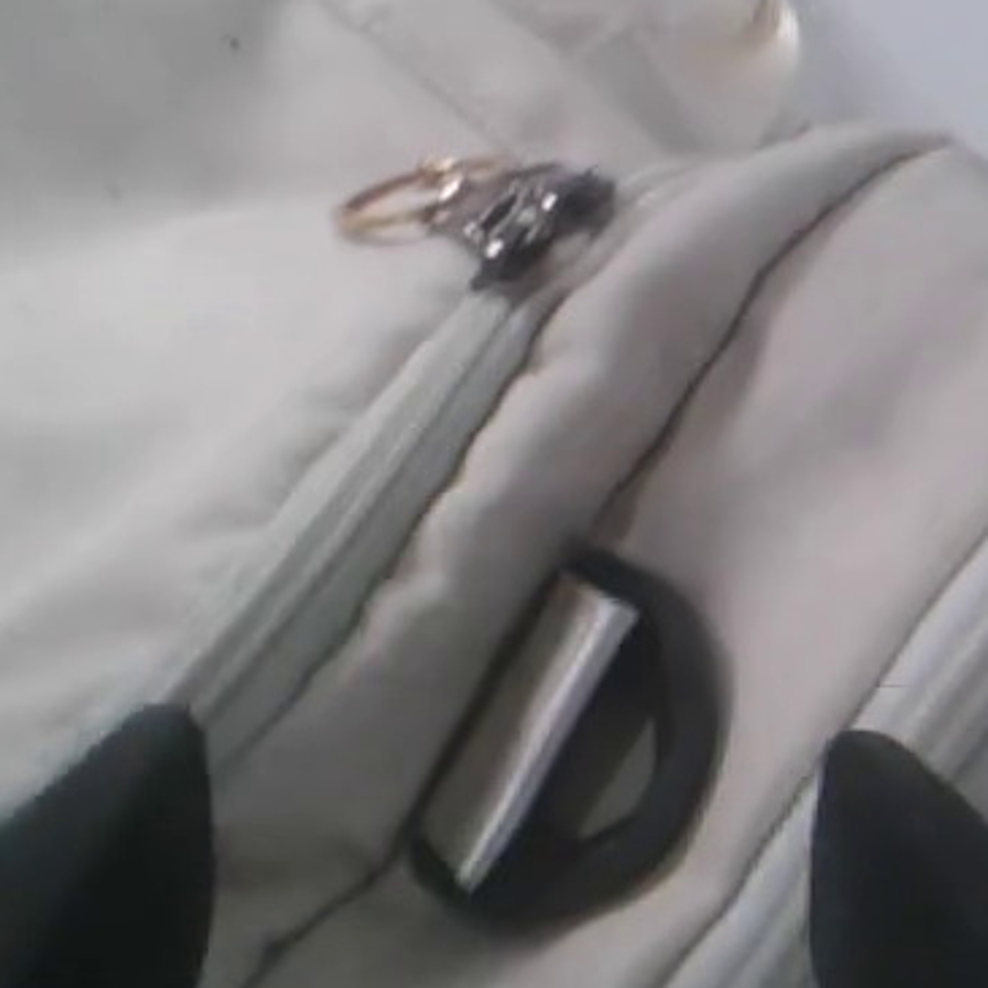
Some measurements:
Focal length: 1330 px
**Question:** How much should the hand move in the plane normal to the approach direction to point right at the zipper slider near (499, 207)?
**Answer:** left 2 millimetres; up 47 millimetres

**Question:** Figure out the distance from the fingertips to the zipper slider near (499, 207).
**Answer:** 85 millimetres

